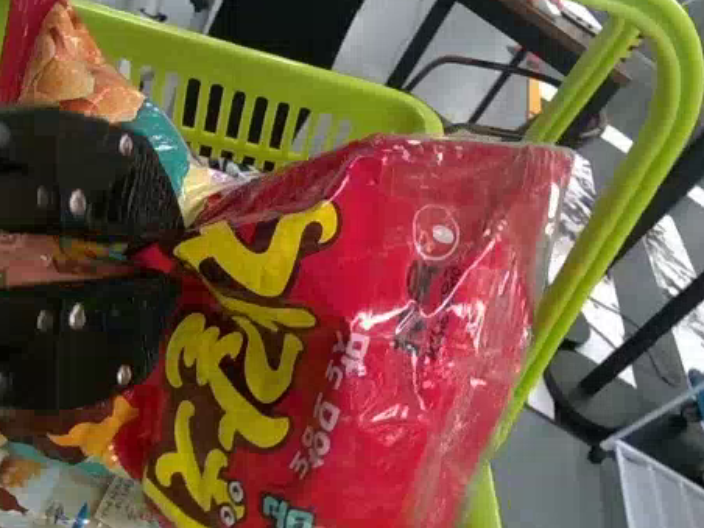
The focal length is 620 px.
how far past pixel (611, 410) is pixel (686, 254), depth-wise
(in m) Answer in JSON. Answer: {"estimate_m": 1.60}
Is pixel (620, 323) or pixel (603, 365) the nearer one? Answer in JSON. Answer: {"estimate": "pixel (603, 365)"}
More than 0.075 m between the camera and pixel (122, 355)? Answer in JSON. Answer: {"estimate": true}
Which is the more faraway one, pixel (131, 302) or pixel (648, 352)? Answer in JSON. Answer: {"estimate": "pixel (648, 352)"}
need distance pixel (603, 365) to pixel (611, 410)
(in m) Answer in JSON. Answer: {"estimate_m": 0.17}
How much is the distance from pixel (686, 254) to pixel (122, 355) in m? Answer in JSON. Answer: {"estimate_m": 3.92}
